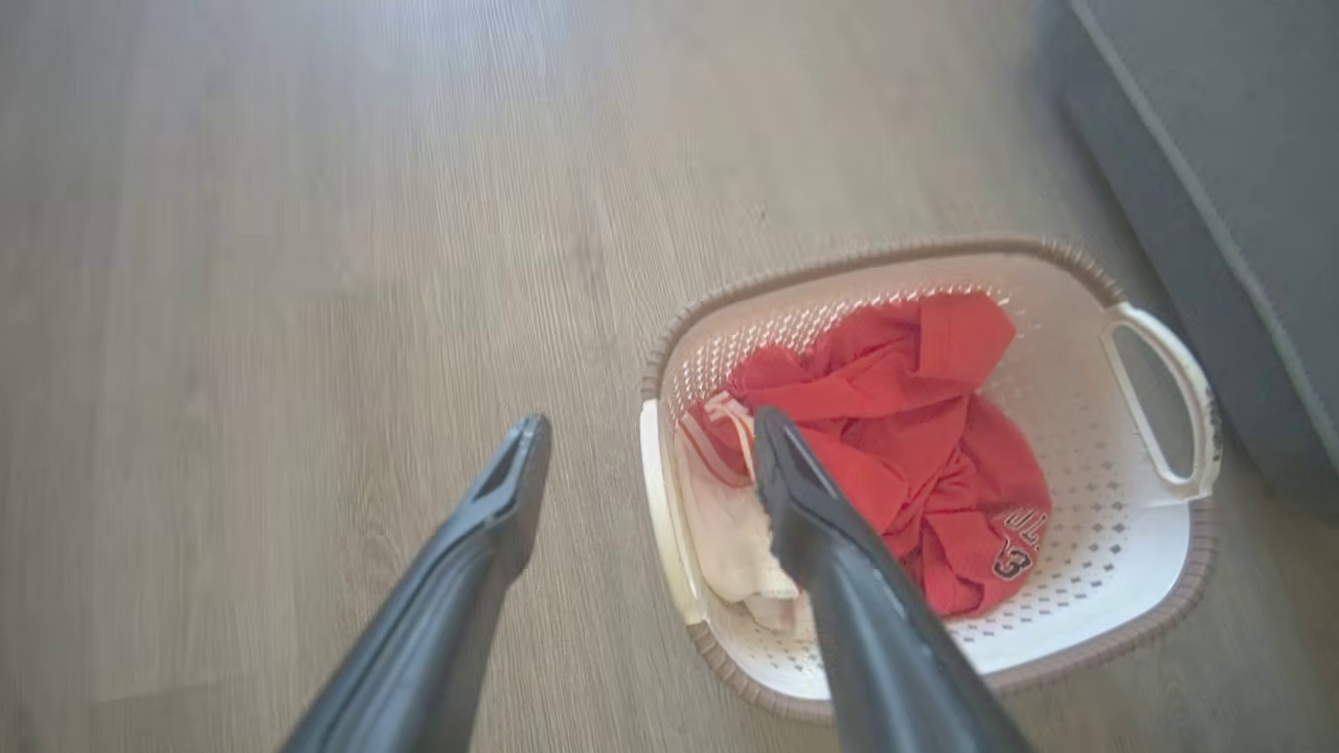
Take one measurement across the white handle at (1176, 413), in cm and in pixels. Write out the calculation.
Physical size ≈ 10.7 cm
Edges: (1131, 305), (1209, 493)
Apparent size = √((1209 - 1131)² + (493 - 305)²) = 204 px
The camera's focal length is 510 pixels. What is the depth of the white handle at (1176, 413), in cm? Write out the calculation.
Distance = focal length · physical size / apparent size = 510 · 10.7 / 204 = 26.8 cm
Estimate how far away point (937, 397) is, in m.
0.335
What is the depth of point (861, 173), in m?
0.498
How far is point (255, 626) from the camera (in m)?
0.397
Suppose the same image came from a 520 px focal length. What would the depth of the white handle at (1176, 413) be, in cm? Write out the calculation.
Distance = focal length · physical size / apparent size = 520 · 10.7 / 204 = 27.3 cm
